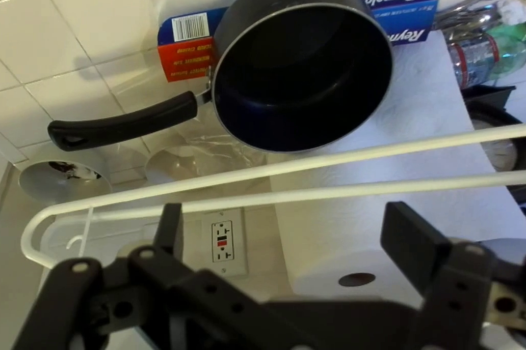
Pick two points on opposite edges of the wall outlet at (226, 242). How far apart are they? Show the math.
Physical size ≈ 6.7 cm
Edges: (203, 245), (244, 241)
Size in pixels = sqrt((244 - 203)^2 + (245 - 241)^2) = 41 px
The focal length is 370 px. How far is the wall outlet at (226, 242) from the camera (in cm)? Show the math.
Distance = focal length * physical size / size in pixels = 370 * 6.7 / 41 = 60.5 cm
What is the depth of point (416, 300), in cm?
47.1
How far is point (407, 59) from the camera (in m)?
0.494
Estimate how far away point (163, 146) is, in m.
0.592
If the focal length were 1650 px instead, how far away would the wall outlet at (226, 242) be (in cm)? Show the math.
Distance = focal length * physical size / size in pixels = 1650 * 6.7 / 41 = 269.6 cm
